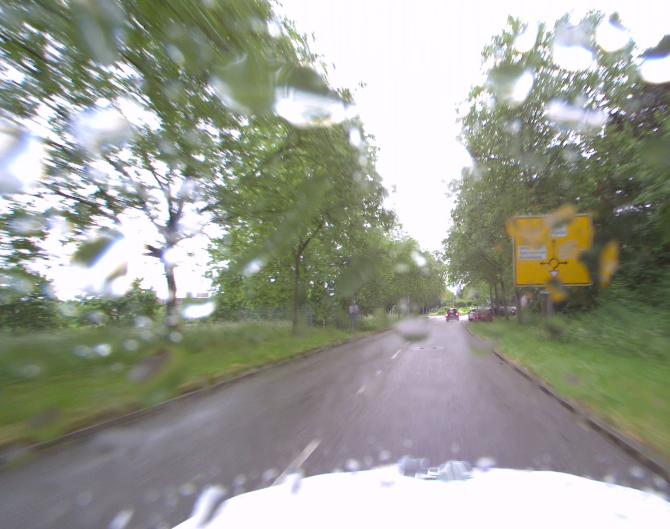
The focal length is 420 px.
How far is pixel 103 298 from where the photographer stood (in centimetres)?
4934

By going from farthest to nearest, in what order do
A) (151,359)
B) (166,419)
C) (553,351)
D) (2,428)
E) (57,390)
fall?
1. (151,359)
2. (553,351)
3. (57,390)
4. (166,419)
5. (2,428)

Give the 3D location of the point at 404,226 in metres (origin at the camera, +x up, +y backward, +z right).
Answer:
(4.63, -52.42, 8.98)

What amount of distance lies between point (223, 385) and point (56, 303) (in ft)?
167

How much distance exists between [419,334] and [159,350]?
1627 centimetres

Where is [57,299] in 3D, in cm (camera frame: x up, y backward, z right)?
(-428, -5454, -2925)

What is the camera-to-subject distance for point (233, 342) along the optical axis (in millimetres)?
17942

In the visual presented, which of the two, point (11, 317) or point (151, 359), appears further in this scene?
point (11, 317)

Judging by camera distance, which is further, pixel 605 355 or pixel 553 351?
pixel 553 351

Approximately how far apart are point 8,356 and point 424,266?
45.4m

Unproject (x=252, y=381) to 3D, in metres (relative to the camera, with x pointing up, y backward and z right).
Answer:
(-2.74, -10.35, -1.81)

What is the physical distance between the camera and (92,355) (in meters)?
12.1

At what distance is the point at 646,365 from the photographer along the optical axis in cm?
726

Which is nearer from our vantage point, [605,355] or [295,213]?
[605,355]

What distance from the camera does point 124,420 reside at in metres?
7.19

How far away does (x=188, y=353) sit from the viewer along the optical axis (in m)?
14.7

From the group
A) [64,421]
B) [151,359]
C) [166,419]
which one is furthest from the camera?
[151,359]

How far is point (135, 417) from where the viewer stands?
736cm

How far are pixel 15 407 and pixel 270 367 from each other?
651 centimetres

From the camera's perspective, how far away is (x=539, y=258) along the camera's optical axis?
13.9 m

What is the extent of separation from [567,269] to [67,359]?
14.4 m

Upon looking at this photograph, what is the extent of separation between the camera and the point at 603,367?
738 cm

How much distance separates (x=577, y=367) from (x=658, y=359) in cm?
223
